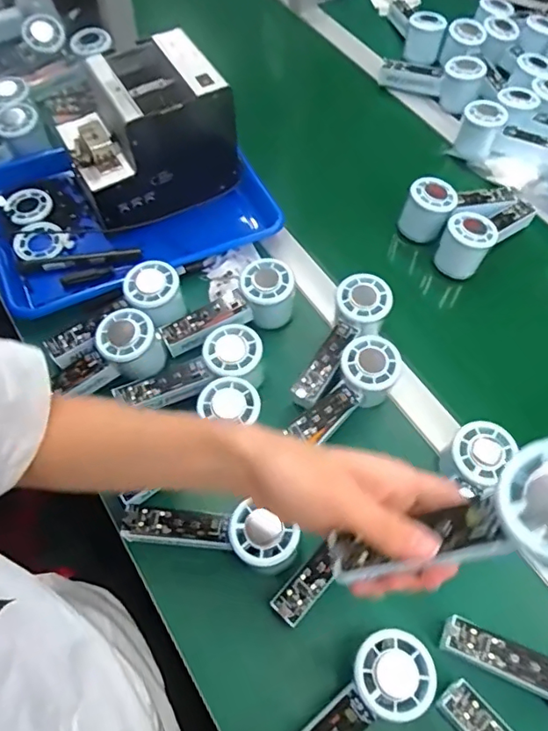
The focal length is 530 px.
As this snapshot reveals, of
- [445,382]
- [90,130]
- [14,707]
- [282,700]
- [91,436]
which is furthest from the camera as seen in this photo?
[445,382]

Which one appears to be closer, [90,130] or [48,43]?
[90,130]

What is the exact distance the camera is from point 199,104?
572 mm

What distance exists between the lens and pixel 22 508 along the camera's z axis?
74.1 centimetres

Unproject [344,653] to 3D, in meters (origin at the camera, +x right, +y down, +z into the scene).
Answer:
(0.060, 0.244, 0.452)

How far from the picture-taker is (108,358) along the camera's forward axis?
1.689ft

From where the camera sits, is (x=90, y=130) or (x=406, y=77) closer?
(x=90, y=130)

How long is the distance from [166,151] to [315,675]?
0.545 metres

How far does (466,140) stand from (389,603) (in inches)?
24.56

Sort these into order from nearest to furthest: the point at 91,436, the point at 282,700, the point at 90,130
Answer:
the point at 91,436 < the point at 282,700 < the point at 90,130

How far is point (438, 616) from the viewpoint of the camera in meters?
0.461

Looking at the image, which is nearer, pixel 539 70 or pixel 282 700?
pixel 282 700

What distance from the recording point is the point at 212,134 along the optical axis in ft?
2.005

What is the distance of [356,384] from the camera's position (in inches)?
20.08

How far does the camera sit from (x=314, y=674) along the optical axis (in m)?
0.447

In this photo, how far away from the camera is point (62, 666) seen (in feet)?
1.066

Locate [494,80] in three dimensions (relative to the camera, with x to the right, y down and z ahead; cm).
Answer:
(33.3, -42.9, 80.1)

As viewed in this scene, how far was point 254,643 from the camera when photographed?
0.458m

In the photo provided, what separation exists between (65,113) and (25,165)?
3.65 inches

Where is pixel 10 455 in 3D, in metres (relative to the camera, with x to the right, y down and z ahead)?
(-0.176, 0.060, 0.355)

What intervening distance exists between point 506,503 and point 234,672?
30.7 centimetres

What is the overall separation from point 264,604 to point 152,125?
1.602ft

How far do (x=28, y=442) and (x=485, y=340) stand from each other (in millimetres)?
796
